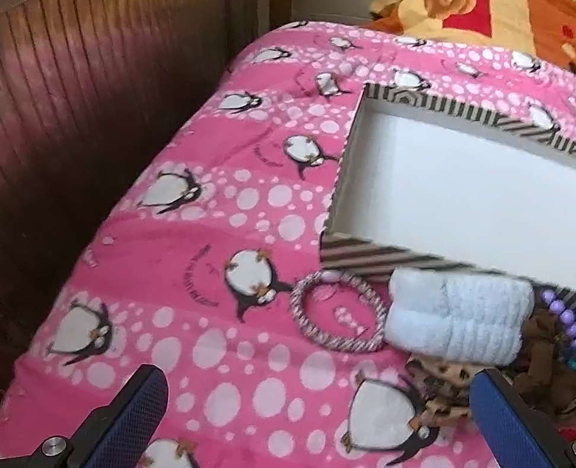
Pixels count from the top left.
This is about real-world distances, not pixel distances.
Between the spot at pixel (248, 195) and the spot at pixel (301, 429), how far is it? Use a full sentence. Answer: Taking depth into account, the spot at pixel (301, 429) and the spot at pixel (248, 195) are 177 millimetres apart.
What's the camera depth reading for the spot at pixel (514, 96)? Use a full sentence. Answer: The camera is separated from the spot at pixel (514, 96) by 411 millimetres.
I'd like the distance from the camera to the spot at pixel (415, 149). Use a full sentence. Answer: From the look of it, the spot at pixel (415, 149) is 329 millimetres from the camera.
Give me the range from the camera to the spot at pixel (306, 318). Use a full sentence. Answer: The spot at pixel (306, 318) sits 206 millimetres from the camera.
